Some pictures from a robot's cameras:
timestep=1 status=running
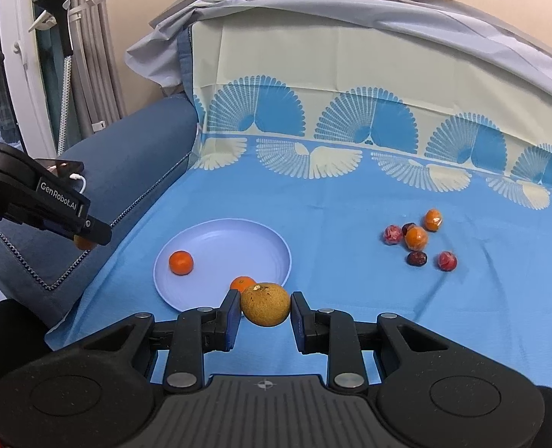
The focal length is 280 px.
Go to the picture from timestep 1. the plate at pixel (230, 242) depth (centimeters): 45.6
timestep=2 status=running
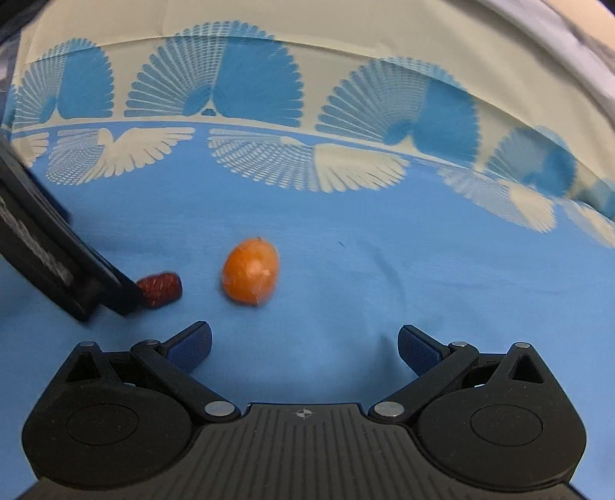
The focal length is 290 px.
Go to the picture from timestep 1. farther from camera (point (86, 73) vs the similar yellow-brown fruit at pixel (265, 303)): point (86, 73)
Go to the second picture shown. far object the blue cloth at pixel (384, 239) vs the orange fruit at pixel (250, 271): blue cloth
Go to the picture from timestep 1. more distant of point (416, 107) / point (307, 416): point (416, 107)
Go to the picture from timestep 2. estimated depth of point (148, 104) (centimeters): 34.9
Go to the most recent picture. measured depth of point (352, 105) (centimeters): 37.1
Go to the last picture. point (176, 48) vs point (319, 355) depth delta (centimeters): 16.6
